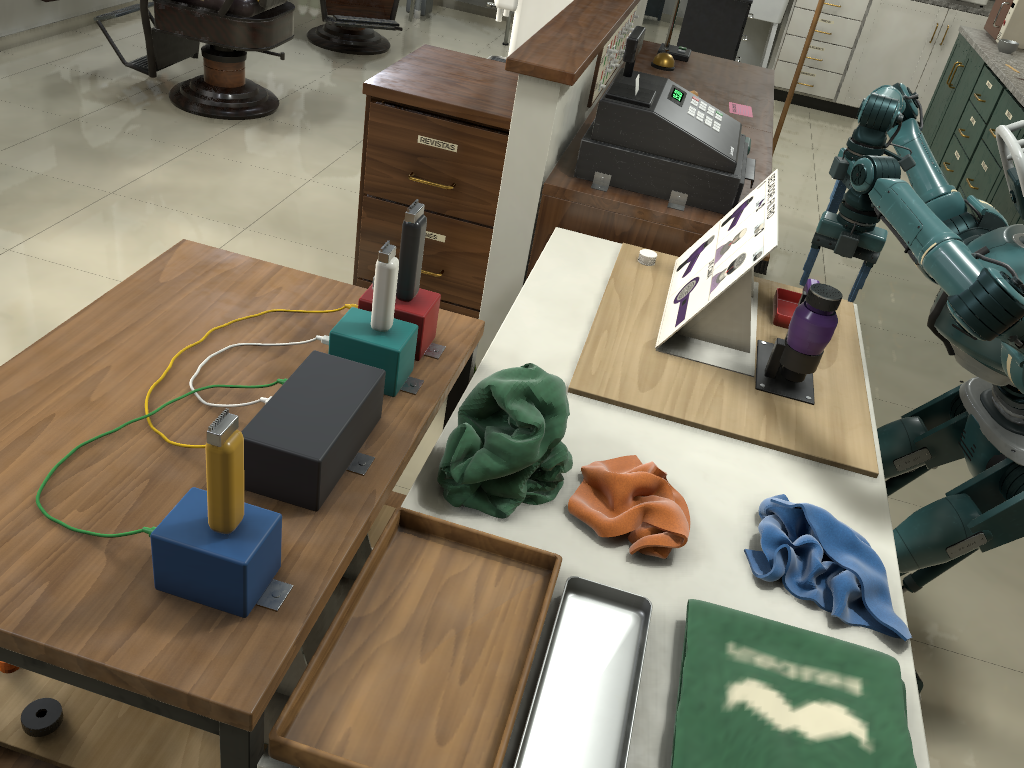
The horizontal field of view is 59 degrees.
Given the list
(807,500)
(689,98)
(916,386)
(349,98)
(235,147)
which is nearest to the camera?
(807,500)

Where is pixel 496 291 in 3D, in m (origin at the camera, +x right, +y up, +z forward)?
(-0.040, 0.240, 2.350)

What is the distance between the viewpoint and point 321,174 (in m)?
4.195

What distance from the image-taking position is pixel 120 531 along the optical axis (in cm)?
104.9

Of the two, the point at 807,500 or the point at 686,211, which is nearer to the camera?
the point at 807,500

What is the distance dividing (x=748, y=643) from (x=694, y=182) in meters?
1.304

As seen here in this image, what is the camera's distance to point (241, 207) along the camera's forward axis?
3778 mm

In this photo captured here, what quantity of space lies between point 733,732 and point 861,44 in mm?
6316

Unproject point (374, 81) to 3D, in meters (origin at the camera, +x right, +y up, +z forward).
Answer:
(-0.360, 0.793, 2.370)

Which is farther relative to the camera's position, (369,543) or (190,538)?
(369,543)

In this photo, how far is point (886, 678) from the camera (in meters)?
1.108

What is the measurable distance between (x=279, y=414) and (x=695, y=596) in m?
0.602

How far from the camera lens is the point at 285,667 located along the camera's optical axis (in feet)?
3.124

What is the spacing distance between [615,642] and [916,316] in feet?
10.956

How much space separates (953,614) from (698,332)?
4.225 ft

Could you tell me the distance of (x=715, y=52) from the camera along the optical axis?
549.5 centimetres

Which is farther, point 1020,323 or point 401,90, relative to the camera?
point 401,90

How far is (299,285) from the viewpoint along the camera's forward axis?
62.13 inches

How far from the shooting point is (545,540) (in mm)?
1267

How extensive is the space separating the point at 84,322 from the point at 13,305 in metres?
1.825

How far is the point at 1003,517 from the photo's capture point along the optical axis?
1.753 meters

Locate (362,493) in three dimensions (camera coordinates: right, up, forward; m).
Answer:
(-0.193, -0.141, 1.168)

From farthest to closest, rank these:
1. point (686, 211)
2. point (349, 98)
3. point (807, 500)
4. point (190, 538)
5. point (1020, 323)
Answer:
point (349, 98), point (686, 211), point (807, 500), point (1020, 323), point (190, 538)
